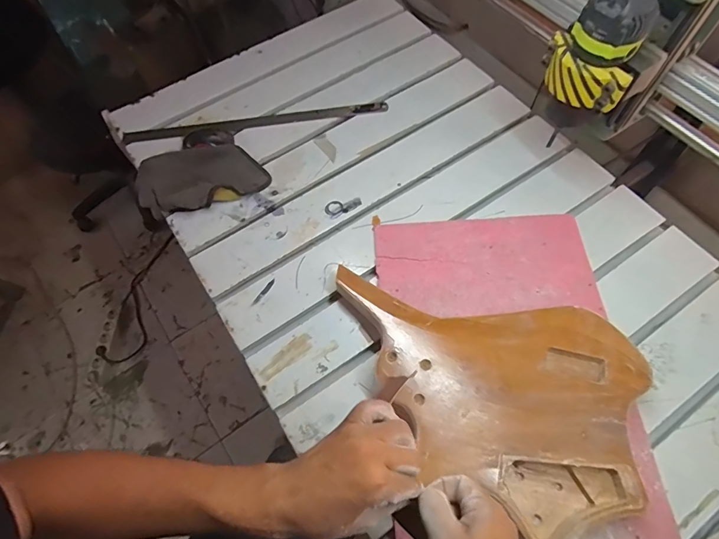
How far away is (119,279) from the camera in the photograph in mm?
1603

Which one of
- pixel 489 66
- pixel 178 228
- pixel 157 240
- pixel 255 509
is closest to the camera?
pixel 255 509

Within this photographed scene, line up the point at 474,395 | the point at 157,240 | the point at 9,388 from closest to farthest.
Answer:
the point at 474,395
the point at 9,388
the point at 157,240

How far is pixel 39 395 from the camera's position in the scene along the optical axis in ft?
4.59

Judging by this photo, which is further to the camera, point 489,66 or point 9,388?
point 9,388

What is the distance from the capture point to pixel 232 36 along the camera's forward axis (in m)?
1.72

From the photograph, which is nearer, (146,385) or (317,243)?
(317,243)

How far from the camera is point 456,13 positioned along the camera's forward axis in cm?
104.1

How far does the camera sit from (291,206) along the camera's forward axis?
2.431 ft

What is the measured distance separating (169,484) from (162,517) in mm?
25

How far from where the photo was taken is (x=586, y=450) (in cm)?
49.5

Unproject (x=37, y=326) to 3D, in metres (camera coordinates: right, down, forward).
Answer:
(-1.155, 0.206, 1.501)

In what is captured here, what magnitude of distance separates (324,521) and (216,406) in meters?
1.16

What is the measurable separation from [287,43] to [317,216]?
0.45m

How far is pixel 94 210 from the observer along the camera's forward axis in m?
1.67

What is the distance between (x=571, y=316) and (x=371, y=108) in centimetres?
53.9

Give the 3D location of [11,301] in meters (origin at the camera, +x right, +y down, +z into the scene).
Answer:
(-1.257, 0.116, 1.511)

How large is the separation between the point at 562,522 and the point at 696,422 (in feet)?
0.79

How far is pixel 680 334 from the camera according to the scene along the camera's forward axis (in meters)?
0.61

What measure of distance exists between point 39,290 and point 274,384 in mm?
1524

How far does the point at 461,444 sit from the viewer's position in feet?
1.66

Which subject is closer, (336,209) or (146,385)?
(336,209)

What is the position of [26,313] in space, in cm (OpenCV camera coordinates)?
(-120.7, 16.0, 151.9)
